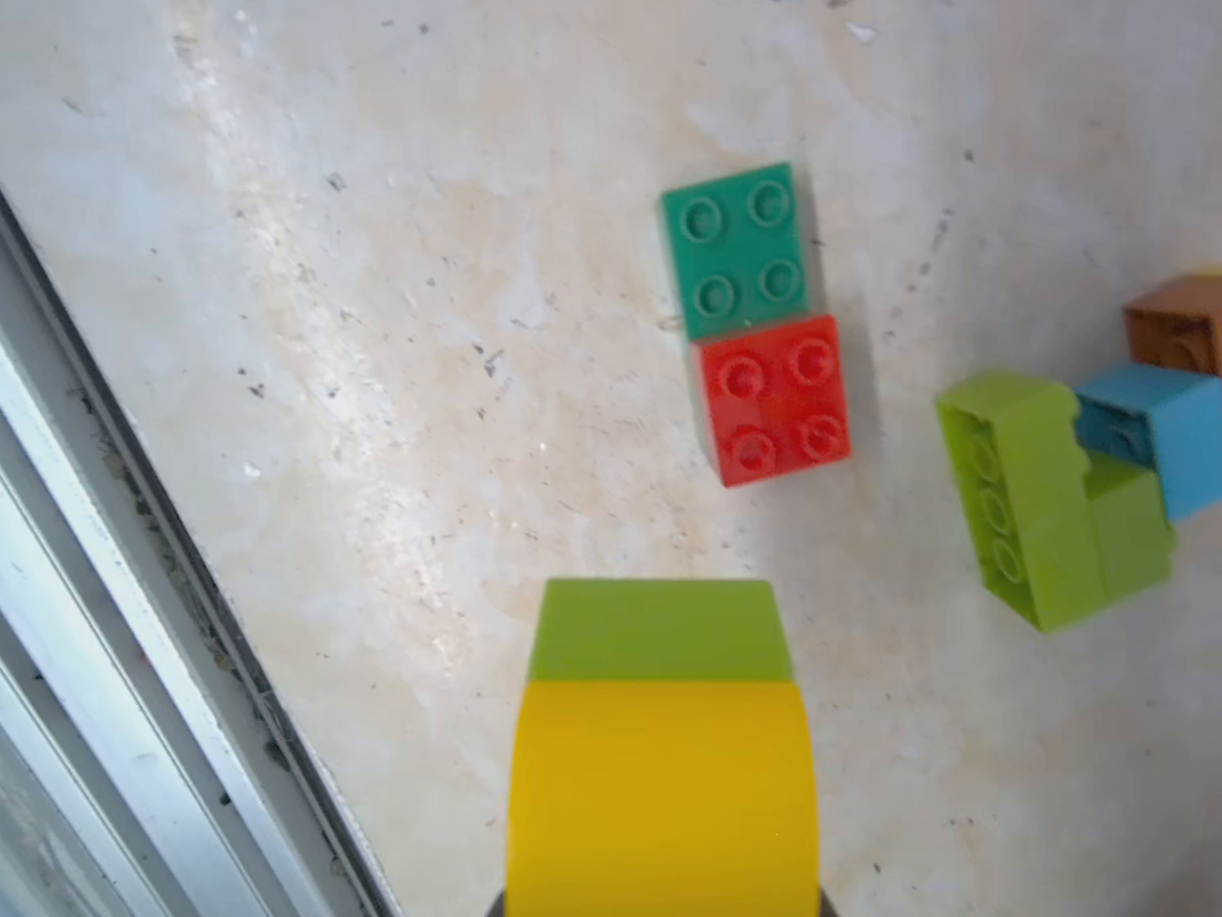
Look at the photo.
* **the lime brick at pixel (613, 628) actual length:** 3.2 cm
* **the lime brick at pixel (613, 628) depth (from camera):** 8.8 cm
